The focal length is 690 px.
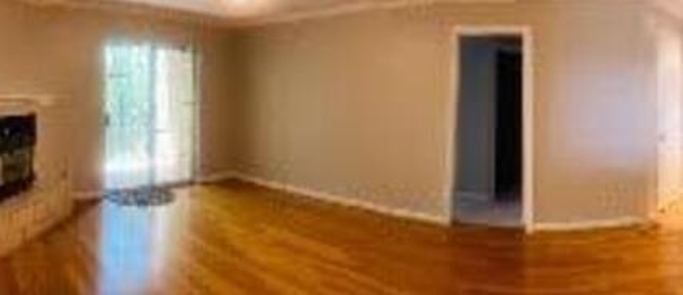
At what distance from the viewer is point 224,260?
4929mm

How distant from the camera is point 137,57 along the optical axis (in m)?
8.30

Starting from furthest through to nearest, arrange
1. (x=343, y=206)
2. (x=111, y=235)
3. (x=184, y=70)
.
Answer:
(x=184, y=70)
(x=343, y=206)
(x=111, y=235)

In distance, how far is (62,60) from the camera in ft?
24.2

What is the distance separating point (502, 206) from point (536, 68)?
184 cm

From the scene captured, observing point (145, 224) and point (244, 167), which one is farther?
point (244, 167)

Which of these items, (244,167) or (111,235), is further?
(244,167)

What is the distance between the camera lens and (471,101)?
8.03 m

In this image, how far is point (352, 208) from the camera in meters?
7.03

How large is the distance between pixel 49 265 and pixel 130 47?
3.93m

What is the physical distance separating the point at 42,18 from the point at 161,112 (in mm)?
1882

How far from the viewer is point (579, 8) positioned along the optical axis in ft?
18.8

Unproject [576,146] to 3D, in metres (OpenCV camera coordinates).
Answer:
(2.02, -0.01, 5.82)

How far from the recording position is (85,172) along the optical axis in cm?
770

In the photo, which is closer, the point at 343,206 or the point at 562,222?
the point at 562,222

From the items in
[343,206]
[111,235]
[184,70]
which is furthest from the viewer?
[184,70]

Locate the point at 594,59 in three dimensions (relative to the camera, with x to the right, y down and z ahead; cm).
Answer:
(216, -76, 577)

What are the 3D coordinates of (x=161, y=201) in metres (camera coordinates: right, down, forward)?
(-1.86, 0.56, 7.42)

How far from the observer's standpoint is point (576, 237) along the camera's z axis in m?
5.55

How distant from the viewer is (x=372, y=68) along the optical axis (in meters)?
6.88

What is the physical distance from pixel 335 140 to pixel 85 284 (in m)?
3.54

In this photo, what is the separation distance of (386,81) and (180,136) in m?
3.25

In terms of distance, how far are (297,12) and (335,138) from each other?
58.0 inches
